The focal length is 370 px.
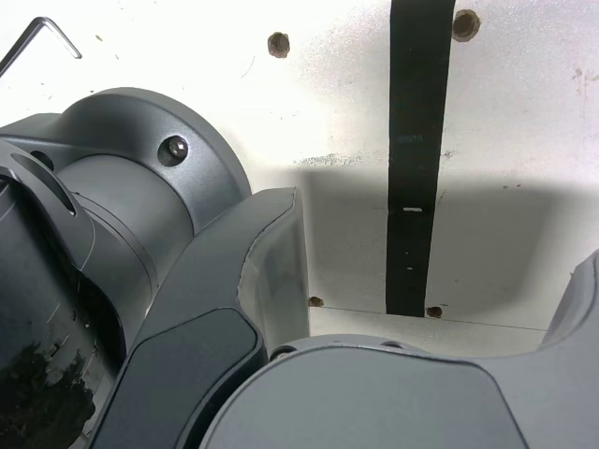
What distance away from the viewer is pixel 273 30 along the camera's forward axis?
13.3 cm

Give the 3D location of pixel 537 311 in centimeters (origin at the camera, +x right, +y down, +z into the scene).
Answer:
(11.8, 4.2, 17.7)

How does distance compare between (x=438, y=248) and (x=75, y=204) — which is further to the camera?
(x=438, y=248)

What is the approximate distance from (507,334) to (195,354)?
182 millimetres

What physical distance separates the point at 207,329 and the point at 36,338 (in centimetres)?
5.5

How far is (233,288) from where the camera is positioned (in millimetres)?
80

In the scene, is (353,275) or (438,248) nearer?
(438,248)

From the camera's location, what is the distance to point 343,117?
0.146 metres

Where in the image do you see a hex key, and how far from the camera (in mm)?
(34, 27), 154 mm

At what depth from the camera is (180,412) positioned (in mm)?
59

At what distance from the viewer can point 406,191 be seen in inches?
6.19

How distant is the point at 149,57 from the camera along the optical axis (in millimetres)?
150

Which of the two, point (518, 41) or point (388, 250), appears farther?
point (388, 250)

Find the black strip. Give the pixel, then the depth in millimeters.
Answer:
(414, 159), 148 millimeters

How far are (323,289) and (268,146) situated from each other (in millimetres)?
87

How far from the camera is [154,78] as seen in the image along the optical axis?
6.09 inches

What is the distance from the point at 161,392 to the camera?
2.46 inches

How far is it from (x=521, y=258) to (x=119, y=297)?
16.6cm

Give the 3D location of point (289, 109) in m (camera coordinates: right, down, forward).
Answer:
(-0.003, -0.047, 0.149)
